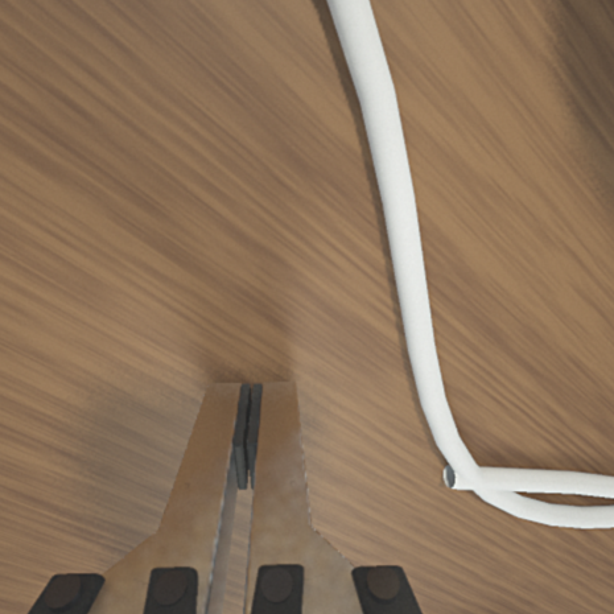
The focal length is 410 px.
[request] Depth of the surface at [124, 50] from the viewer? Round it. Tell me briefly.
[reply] Approximately 7 centimeters.
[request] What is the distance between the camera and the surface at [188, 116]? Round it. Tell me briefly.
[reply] 8 centimeters, roughly.
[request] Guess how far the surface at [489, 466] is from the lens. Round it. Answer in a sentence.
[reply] It's about 14 centimeters away.
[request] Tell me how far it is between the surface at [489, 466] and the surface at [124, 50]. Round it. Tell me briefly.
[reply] Just about 15 centimeters.
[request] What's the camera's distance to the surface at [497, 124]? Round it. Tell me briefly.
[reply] Estimated at 9 centimeters.
